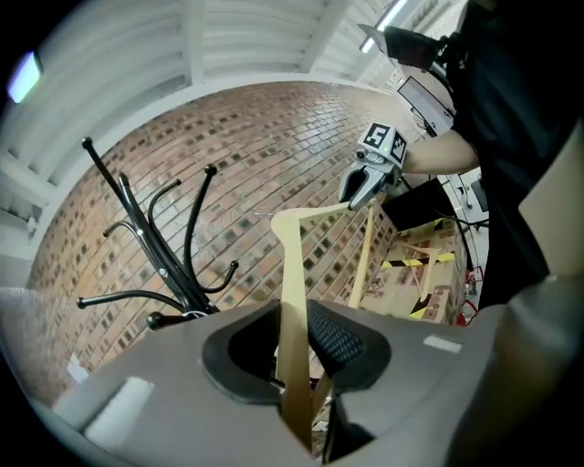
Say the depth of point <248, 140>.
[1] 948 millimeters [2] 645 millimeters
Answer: 2
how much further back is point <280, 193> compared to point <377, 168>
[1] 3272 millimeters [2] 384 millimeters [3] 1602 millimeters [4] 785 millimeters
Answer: 2
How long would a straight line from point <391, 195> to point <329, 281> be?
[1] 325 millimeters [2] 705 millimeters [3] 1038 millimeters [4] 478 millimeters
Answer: 2
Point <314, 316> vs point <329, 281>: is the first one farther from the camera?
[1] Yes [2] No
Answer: 2
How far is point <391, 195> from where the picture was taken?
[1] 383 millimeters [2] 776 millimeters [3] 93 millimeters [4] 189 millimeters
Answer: 2
